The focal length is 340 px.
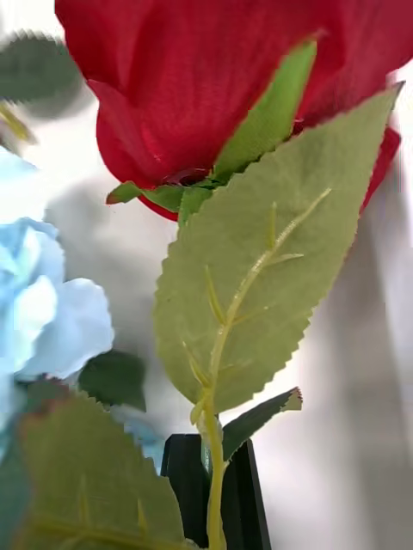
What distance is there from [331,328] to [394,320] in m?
0.024

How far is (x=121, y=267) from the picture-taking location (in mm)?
152

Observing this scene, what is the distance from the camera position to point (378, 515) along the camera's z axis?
0.142 meters

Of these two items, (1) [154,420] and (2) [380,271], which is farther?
(1) [154,420]

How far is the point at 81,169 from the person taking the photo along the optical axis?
0.151 metres

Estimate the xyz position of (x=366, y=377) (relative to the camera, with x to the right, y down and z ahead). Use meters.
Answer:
(0.068, 0.042, 0.138)

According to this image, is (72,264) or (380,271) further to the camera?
(72,264)

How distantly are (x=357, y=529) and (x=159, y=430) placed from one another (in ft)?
0.313

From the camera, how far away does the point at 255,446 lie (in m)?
0.148

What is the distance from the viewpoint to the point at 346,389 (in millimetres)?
140

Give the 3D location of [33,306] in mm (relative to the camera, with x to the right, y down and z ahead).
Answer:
(-52, 9, 104)

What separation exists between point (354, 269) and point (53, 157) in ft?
0.458

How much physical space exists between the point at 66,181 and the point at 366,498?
0.191m

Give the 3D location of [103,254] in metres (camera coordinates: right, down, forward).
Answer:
(-0.044, -0.010, 0.153)

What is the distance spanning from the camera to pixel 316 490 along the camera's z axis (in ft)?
0.478

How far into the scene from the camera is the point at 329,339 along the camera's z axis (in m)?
0.139

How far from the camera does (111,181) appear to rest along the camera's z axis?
0.149 metres

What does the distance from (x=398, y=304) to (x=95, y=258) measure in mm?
130

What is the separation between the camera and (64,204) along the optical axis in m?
0.154

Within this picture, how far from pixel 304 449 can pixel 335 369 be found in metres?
0.038
